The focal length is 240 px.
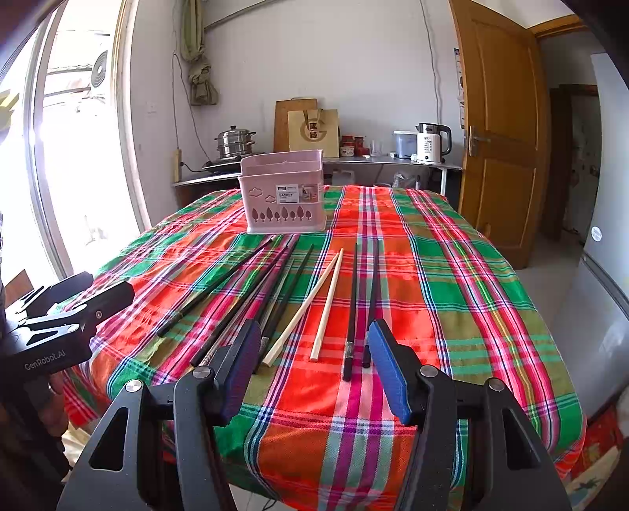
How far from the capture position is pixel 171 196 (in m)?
1.422

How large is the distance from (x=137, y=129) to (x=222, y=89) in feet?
2.635

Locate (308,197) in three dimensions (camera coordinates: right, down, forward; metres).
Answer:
(-0.007, -0.112, 0.395)

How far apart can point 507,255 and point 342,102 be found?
163.3cm

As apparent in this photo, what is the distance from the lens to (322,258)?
1.122ft

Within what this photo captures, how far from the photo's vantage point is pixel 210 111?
1.542 m

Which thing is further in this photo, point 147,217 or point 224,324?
point 147,217

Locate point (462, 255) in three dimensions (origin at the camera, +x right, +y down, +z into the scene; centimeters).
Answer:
(22.6, -1.3, 31.4)

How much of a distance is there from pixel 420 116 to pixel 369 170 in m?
0.576

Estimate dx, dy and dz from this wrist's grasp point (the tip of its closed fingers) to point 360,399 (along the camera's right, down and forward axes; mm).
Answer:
(33, 63, 25)

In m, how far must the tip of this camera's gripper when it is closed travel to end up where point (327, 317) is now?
0.108

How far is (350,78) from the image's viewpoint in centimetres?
132.3

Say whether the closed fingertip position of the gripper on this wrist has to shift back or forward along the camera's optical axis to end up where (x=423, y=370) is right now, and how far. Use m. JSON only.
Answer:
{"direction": "back", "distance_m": 0.057}

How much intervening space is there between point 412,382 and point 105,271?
528mm

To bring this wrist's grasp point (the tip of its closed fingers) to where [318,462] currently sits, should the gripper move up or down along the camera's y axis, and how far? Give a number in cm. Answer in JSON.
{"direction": "down", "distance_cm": 8.7}

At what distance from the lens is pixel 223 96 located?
4.866 feet

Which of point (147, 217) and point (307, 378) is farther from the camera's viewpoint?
point (147, 217)

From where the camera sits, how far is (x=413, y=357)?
8.2cm

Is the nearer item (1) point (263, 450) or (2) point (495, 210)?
(1) point (263, 450)

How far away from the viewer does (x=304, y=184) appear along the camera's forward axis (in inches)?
15.10

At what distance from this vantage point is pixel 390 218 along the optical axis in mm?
462

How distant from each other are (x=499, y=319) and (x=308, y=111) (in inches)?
57.82

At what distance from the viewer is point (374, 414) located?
0.141 metres

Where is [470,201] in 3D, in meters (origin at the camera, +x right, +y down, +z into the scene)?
(0.957, -0.377, 1.208)

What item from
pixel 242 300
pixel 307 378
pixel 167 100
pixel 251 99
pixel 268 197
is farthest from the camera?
pixel 251 99

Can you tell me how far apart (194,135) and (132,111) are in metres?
0.614

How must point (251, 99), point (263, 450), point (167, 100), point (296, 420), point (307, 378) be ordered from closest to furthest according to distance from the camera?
point (263, 450), point (296, 420), point (307, 378), point (167, 100), point (251, 99)
